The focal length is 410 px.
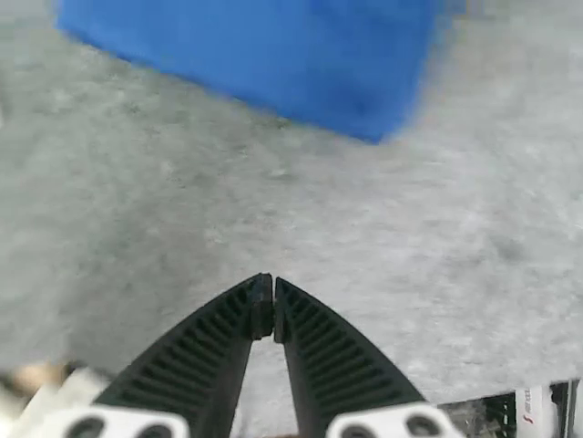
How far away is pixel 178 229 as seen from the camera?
0.718 ft

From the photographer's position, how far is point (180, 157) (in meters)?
0.206

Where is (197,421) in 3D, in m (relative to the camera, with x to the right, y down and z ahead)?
(-0.020, 0.038, 0.079)

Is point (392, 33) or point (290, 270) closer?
point (392, 33)

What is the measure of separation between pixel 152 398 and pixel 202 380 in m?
0.011

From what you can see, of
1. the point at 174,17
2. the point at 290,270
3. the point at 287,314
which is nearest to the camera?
the point at 287,314

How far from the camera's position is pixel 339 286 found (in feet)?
0.780

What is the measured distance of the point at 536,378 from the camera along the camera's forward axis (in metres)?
0.271

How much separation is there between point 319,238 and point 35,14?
169 millimetres

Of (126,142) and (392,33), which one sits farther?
(126,142)

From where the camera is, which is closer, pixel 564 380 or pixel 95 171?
pixel 95 171

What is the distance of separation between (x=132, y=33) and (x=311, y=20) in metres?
0.074

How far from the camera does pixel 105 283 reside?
226 millimetres

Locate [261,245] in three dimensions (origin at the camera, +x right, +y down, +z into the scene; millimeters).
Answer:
(-21, 14, 225)

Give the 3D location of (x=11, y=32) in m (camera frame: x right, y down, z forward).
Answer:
(-0.129, -0.084, 0.182)

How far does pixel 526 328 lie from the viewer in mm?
257

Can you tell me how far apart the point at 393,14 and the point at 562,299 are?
0.198 meters

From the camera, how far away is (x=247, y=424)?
0.870ft

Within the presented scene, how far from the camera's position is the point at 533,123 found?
0.214m

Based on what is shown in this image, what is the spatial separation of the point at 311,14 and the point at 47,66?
4.80 inches

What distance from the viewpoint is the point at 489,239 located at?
235 millimetres

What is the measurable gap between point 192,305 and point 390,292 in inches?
4.52

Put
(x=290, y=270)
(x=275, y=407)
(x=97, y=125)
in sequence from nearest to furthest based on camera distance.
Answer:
(x=97, y=125) < (x=290, y=270) < (x=275, y=407)
